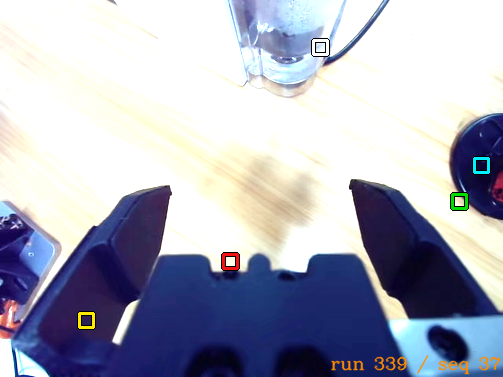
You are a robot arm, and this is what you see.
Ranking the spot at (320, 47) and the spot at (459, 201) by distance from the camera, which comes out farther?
The spot at (459, 201)
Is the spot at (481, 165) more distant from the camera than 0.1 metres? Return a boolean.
True
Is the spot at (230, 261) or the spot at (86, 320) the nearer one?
The spot at (86, 320)
